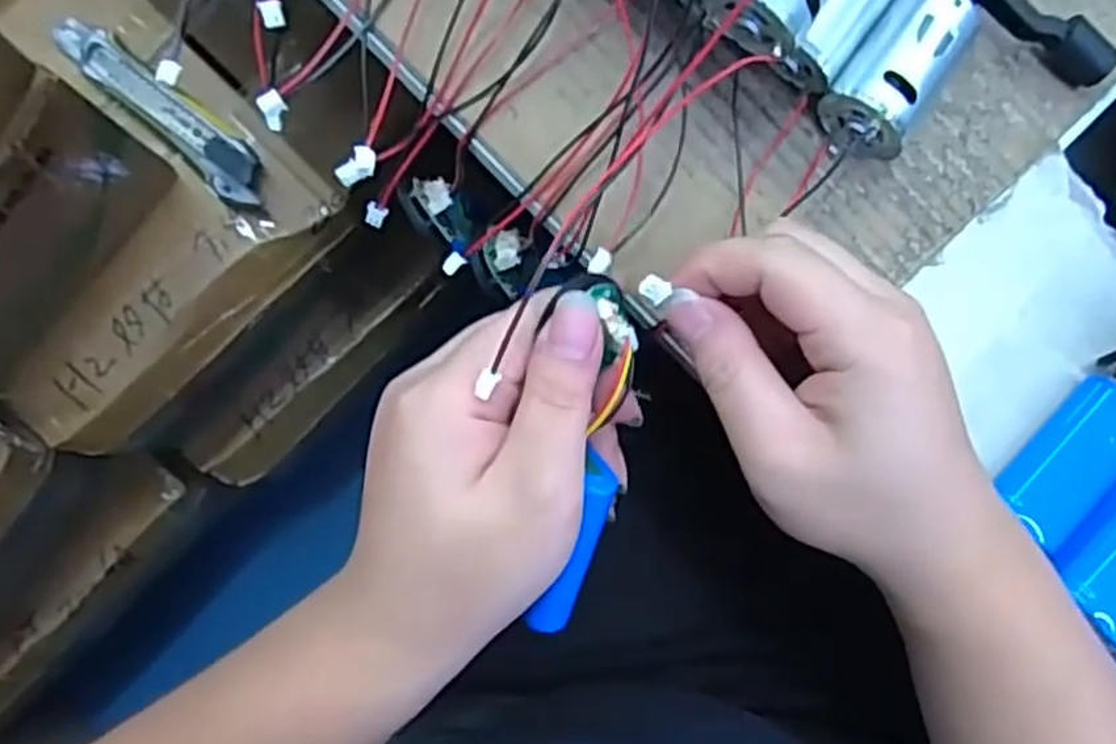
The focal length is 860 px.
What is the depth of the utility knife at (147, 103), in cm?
53.4
